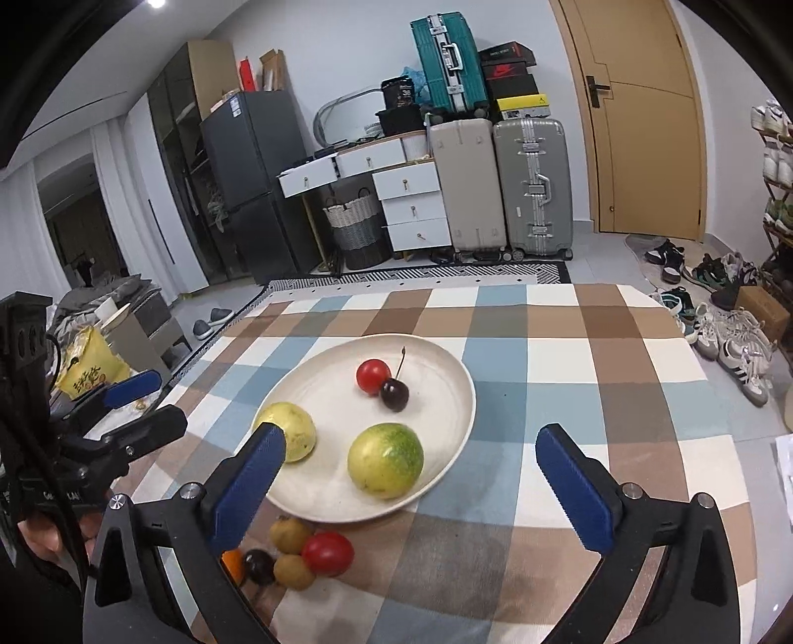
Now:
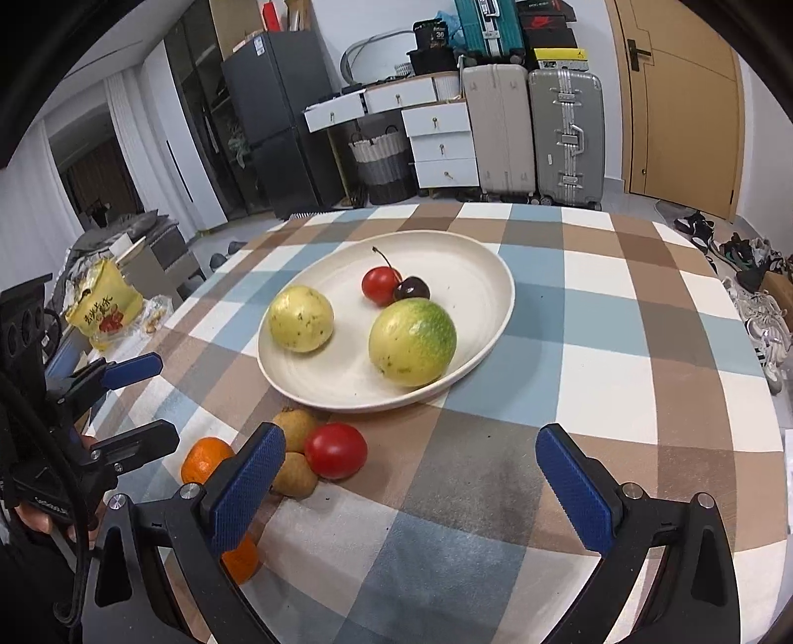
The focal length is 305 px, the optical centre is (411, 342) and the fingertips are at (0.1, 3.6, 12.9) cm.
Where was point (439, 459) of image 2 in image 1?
[415, 556]
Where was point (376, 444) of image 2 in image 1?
[361, 546]
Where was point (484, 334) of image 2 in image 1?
[451, 443]
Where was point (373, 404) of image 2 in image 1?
[355, 519]
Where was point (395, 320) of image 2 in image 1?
[368, 449]
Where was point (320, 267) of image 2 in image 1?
[300, 371]
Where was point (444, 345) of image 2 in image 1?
[412, 467]
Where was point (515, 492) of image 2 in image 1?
[481, 579]
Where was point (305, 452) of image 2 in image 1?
[302, 554]
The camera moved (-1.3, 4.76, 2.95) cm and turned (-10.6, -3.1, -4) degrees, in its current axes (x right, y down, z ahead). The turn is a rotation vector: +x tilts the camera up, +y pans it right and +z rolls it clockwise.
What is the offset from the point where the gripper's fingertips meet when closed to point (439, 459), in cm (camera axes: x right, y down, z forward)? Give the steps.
Match in image 1: (415, 556)
Lens distortion: too large to triangulate
Estimated depth ~ 17.5 cm
Right of the camera ~ 1.7 cm
Down from the camera ~ 7.1 cm
From the fingertips = (right, down, depth) - fingertips = (1.7, 7.1, 17.5) - (0.1, 3.6, 12.9) = (1.6, 3.5, 4.6) cm
Would closing now pinch that exact spot? no
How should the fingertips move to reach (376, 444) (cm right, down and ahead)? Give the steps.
Match in image 1: (361, 546)
Lens distortion: too large to triangulate
Estimated depth ~ 19.1 cm
Right of the camera ~ -2.3 cm
Down from the camera ~ 6.6 cm
From the fingertips = (right, down, depth) - fingertips = (-2.3, 6.6, 19.1) - (0.1, 3.6, 12.9) = (-2.4, 3.0, 6.2) cm
Would closing now pinch that exact spot? no
